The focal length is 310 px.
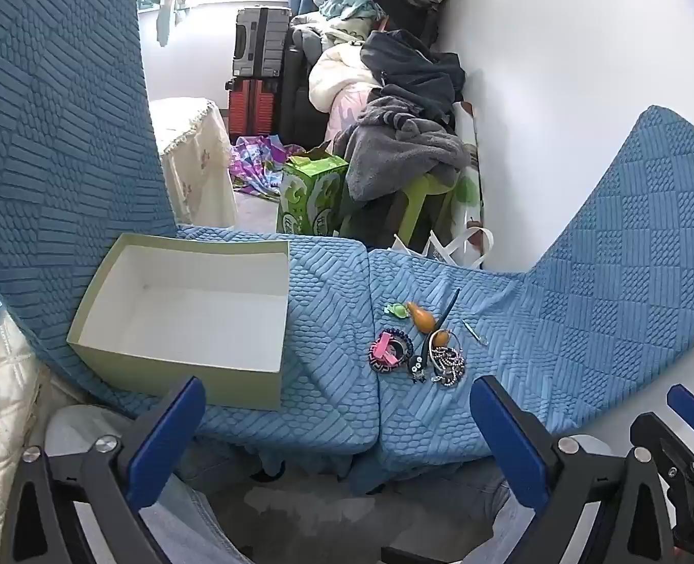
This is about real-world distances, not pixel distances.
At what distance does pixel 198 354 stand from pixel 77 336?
0.532 ft

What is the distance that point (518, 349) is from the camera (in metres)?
0.49

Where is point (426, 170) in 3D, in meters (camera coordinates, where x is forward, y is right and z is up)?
(0.744, 0.202, 0.282)

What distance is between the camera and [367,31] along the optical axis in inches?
42.96

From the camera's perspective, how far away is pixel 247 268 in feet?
1.30

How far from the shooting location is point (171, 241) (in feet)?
1.16

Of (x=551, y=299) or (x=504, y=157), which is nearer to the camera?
(x=551, y=299)

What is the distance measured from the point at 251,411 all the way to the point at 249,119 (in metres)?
1.57

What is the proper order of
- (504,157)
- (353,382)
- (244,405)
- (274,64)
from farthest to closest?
(274,64)
(504,157)
(353,382)
(244,405)

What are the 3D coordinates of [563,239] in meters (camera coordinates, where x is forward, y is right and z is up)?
(0.513, 0.431, 0.086)

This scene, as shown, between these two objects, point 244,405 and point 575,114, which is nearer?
point 244,405

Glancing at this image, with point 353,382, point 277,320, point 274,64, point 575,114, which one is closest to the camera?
point 353,382

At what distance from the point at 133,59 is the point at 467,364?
657 millimetres

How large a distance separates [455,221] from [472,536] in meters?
0.93

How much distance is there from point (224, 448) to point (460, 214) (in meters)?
0.89

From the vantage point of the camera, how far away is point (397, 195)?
2.833 feet

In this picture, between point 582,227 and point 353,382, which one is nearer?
point 353,382

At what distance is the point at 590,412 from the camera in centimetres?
37.0

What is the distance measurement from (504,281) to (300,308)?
0.43 meters

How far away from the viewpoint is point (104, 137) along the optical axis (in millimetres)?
267

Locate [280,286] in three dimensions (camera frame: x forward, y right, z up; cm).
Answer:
(43.4, -9.3, -0.6)

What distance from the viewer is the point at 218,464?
1.320 ft

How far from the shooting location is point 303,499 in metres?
0.58
